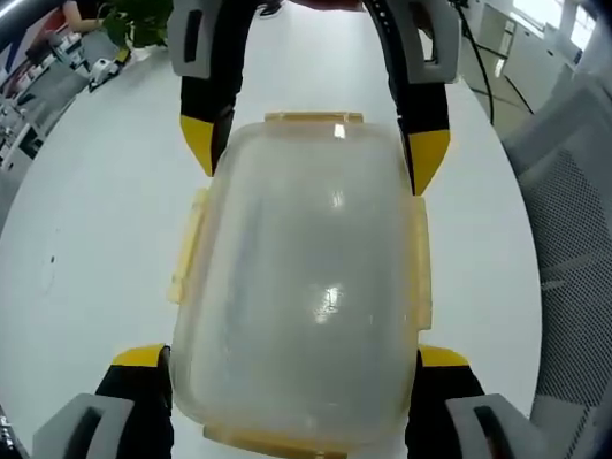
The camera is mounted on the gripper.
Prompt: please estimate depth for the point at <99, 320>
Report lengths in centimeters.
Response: About 17.1 centimeters from the camera.

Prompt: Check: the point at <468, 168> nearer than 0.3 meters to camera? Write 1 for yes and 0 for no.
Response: 1

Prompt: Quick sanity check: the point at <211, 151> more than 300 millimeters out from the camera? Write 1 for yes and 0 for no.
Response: 0

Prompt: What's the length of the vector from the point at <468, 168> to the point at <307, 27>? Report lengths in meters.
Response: 0.434 meters or so.

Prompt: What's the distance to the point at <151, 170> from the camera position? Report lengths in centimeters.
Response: I'd say 24.1 centimeters.

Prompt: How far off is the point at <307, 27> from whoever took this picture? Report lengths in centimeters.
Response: Looks like 38.0 centimeters.

